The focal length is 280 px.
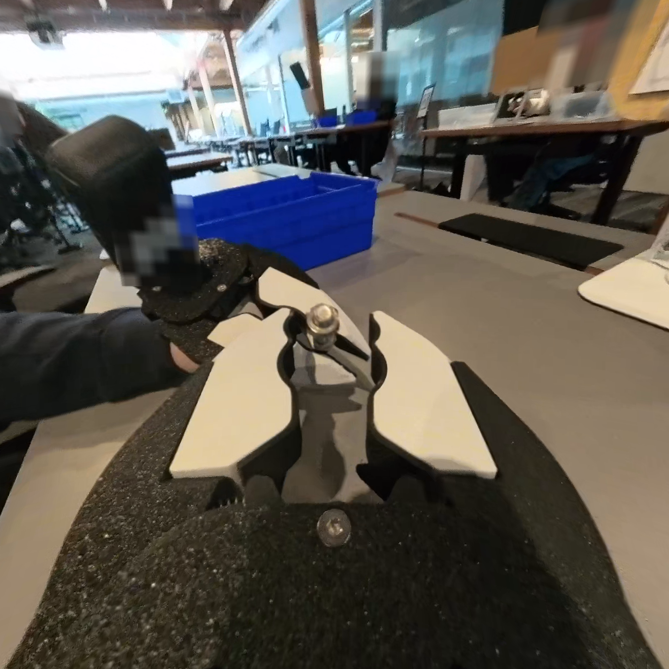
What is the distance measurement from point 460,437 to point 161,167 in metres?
0.172

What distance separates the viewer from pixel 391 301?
0.338 m

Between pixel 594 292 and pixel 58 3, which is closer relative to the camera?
pixel 594 292

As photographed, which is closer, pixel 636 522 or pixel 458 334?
pixel 636 522

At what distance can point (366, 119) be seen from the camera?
2.995 meters

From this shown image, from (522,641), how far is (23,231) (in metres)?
5.480

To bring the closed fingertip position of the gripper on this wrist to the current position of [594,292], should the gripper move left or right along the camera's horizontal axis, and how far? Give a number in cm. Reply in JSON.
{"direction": "right", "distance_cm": 28.0}

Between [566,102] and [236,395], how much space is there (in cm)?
208.5

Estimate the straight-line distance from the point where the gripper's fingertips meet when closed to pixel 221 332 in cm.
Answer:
7.6

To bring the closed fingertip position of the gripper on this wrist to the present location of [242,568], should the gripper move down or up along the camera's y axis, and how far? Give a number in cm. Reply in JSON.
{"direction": "down", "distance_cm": 4.7}

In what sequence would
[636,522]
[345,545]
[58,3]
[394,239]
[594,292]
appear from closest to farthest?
[345,545]
[636,522]
[594,292]
[394,239]
[58,3]

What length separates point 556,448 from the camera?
17.8 centimetres

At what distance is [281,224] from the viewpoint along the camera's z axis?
0.368 metres

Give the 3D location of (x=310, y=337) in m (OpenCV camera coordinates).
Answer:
(-0.013, 0.002, 0.156)

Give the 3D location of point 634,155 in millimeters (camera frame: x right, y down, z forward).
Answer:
(1462, -871, 1369)

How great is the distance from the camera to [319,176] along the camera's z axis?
0.539 meters

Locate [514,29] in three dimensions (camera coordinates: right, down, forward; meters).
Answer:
(0.896, -1.523, 1.400)

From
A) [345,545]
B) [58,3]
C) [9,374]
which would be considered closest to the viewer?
[345,545]

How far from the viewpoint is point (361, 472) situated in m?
0.179

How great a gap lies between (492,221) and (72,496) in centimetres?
65.5

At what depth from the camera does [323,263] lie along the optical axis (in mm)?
442

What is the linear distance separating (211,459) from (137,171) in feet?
0.442

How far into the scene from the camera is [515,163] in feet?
6.254

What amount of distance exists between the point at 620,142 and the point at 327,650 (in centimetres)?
252.9

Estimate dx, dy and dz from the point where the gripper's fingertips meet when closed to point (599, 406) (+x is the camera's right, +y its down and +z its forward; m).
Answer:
(0.187, 0.061, 0.055)

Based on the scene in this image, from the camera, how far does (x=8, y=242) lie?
124.11 inches

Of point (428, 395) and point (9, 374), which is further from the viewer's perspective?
point (9, 374)
